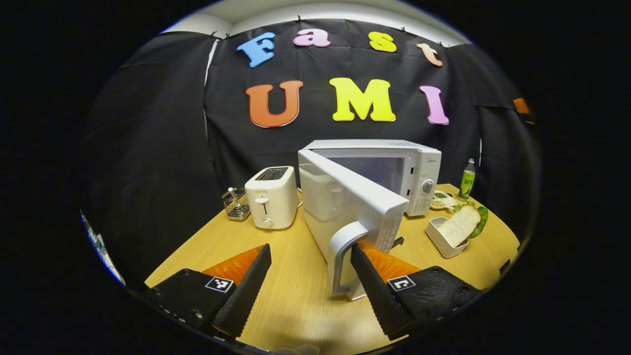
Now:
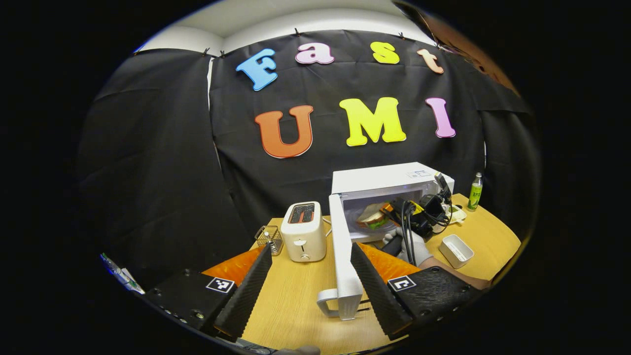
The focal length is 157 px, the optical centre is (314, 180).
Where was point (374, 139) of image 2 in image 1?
[362, 116]
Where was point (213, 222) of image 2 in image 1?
[191, 188]
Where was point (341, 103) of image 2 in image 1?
[331, 81]
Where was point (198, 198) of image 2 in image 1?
[180, 162]
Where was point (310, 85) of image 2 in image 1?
[303, 64]
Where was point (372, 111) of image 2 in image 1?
[362, 90]
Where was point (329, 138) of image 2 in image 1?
[315, 111]
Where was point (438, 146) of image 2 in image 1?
[429, 132]
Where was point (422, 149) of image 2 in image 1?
[411, 132]
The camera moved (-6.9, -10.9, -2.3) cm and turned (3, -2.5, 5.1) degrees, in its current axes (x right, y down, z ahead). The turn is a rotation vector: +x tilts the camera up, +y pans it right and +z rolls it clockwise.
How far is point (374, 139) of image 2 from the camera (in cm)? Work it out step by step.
In image 1: (362, 116)
Lens distortion: too large to triangulate
Depth ~ 74.0 cm
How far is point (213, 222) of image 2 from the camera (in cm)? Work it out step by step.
In image 1: (191, 188)
Lens distortion: too large to triangulate
Depth ~ 66.3 cm
